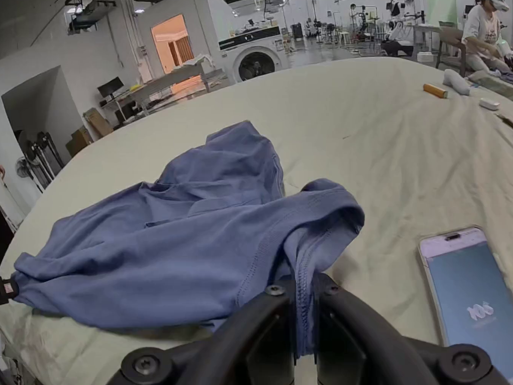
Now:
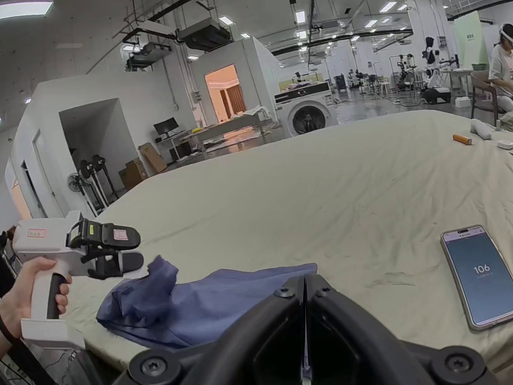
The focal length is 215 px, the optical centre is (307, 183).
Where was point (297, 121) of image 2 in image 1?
[245, 69]
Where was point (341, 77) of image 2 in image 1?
[298, 26]
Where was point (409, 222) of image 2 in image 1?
[367, 214]
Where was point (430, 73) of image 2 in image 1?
[392, 25]
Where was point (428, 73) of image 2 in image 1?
[391, 25]
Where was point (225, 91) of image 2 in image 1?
[174, 43]
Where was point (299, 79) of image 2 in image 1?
[251, 26]
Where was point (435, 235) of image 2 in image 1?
[409, 239]
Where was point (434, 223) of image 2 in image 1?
[406, 217]
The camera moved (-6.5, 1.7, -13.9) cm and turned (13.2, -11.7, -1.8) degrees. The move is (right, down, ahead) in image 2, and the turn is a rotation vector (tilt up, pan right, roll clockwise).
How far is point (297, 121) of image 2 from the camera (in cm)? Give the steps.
In image 1: (245, 69)
Lens distortion: too large to triangulate
Depth ≈ 226.7 cm
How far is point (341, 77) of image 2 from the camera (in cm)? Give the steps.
In image 1: (298, 26)
Lens distortion: too large to triangulate
Depth ≈ 751.9 cm
